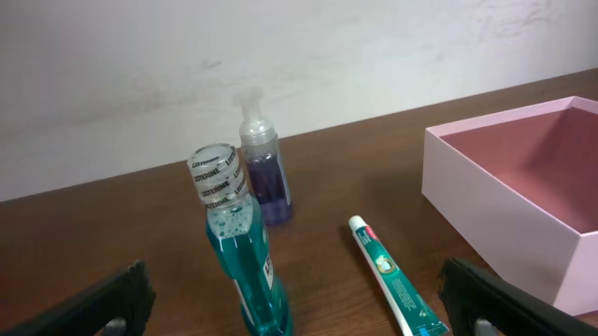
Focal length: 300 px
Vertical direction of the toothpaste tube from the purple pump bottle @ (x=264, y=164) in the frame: down
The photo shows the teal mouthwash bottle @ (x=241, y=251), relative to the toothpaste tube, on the left.
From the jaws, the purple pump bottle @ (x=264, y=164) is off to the left as seen in the photo.
